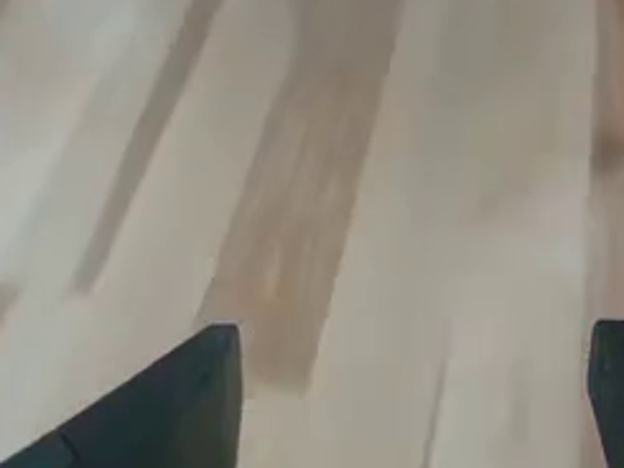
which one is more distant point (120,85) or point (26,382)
point (120,85)

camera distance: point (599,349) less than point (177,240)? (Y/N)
Y

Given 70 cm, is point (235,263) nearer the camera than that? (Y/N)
Y

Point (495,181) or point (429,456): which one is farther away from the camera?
point (495,181)

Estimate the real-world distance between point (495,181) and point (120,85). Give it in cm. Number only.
18

